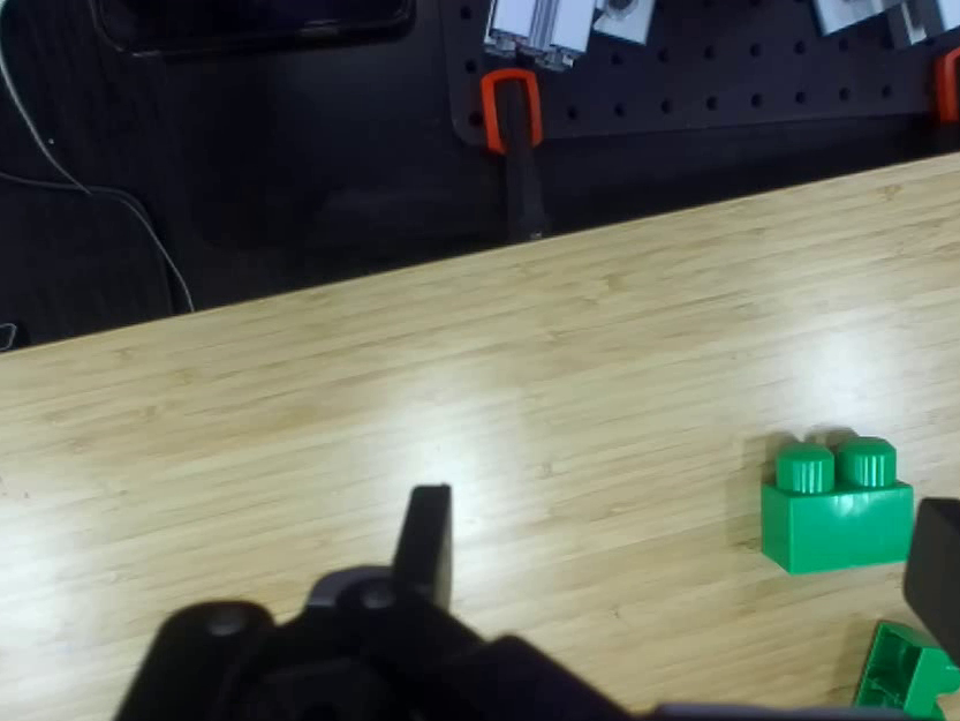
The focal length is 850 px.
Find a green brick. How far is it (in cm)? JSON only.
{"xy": [839, 500], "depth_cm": 40.3}
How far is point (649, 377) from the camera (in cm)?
41.1
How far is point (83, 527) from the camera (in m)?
0.383
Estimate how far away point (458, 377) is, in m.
0.397
